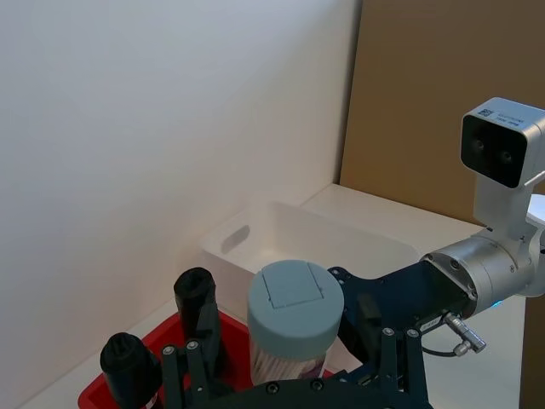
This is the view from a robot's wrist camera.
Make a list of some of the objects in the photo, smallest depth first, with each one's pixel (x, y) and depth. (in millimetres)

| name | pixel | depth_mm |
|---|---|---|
| black bottle | [133, 375] | 293 |
| red plastic tray | [234, 334] | 435 |
| white plastic bin | [263, 234] | 663 |

